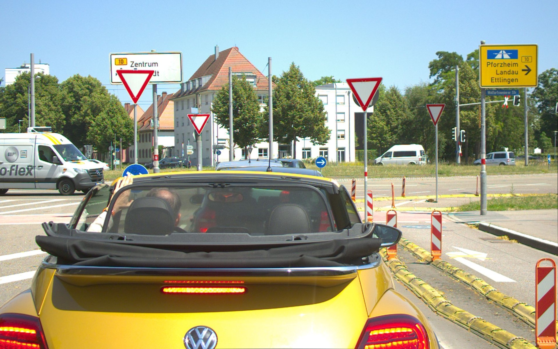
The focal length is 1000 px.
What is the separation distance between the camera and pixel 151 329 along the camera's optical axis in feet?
11.2

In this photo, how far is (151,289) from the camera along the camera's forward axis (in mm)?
3359

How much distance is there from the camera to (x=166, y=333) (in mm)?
3362

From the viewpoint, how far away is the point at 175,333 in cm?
337

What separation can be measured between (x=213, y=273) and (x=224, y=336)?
29cm

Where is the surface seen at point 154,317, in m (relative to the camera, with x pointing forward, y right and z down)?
(3.45, -0.43, 0.50)

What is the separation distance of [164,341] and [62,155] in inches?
1591

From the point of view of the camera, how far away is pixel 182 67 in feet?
83.9

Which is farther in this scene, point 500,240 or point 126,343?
point 500,240

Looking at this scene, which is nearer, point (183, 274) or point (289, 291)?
point (289, 291)

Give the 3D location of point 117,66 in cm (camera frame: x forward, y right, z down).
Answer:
(2493, -400, -260)

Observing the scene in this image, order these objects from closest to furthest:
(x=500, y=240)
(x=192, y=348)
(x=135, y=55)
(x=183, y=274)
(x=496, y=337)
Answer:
(x=192, y=348)
(x=183, y=274)
(x=496, y=337)
(x=500, y=240)
(x=135, y=55)

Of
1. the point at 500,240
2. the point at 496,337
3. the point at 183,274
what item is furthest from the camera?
the point at 500,240

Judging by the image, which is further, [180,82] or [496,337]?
[180,82]

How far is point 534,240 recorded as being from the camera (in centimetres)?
1793

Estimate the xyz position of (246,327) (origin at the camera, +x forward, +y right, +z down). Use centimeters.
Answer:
(339, -10, 53)

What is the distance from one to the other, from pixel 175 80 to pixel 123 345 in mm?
22526

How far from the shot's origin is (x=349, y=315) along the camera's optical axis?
3.49m

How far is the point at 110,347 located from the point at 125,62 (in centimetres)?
2253

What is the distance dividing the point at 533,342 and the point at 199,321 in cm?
545

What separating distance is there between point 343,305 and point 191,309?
55 cm

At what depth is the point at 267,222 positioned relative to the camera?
466 centimetres

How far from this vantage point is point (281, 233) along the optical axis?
4598 mm
